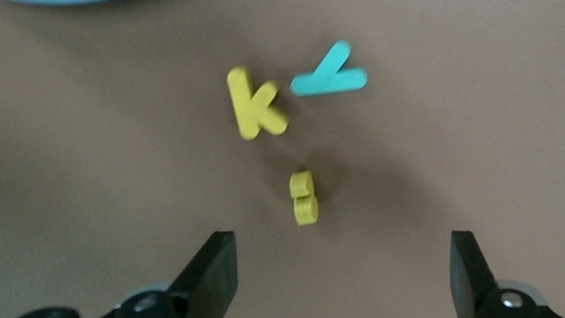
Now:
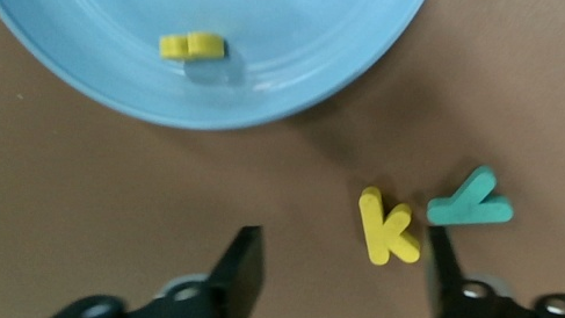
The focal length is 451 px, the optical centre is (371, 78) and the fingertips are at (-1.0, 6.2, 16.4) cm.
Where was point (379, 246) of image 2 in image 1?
[248, 120]
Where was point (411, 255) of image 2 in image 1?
[278, 128]
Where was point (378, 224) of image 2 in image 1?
[246, 99]
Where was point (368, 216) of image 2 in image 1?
[236, 92]
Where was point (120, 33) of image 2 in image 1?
out of view
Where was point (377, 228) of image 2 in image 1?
[246, 102]
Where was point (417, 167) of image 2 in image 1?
[281, 46]
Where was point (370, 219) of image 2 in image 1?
[239, 95]
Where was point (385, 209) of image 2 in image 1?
[253, 86]
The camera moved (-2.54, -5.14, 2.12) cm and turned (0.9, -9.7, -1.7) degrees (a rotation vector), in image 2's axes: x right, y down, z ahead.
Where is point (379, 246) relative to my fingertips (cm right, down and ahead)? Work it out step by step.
Same point in image 1: (248, 120)
Lens distortion: small
Without the rotation = (248, 120) rotated by (-0.9, 9.7, 1.7) degrees = (326, 123)
Shift in y = 123 − 246 = -123 px
Pixels from centre = 123 − 78 = 45 px
Depth = (focal length × move down − pixels from centre × move ahead) / shift = (451 × (-5.14) − 45 × 2.12) / (-123) = (-2318.14 − 95.4) / (-123) = -2413.54 / (-123) = 19.6 cm
Right of the camera = (x − centre x) × depth / focal length = (379 − 371) × 19.6 / 451 = 0.3 cm
Down from the camera = (y − centre y) × depth / focal length = (246 − 78) × 19.6 / 451 = 7.3 cm
From the fingertips = (right, down, depth) − fingertips = (0.3, 7.3, 19.6) − (-1.0, 6.2, 16.4) = (1.3, 1.1, 3.2) cm
Is that point where the fingertips would close? no
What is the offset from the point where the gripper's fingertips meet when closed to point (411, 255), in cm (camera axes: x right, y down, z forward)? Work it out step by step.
Same point in image 1: (278, 128)
Lens distortion: small
Without the rotation = (278, 128) rotated by (-0.9, 9.7, 1.7) degrees = (354, 132)
Shift in y = 132 − 255 = -123 px
Pixels from centre = 132 − 78 = 54 px
Depth = (focal length × move down − pixels from centre × move ahead) / shift = (451 × (-5.14) − 54 × 2.12) / (-123) = (-2318.14 − 114.48) / (-123) = -2432.62 / (-123) = 19.8 cm
Right of the camera = (x − centre x) × depth / focal length = (411 − 371) × 19.8 / 451 = 1.8 cm
Down from the camera = (y − centre y) × depth / focal length = (255 − 78) × 19.8 / 451 = 7.8 cm
From the fingertips = (right, down, depth) − fingertips = (1.8, 7.8, 19.8) − (-1.0, 6.2, 16.4) = (2.8, 1.6, 3.4) cm
Is that point where the fingertips would close? no
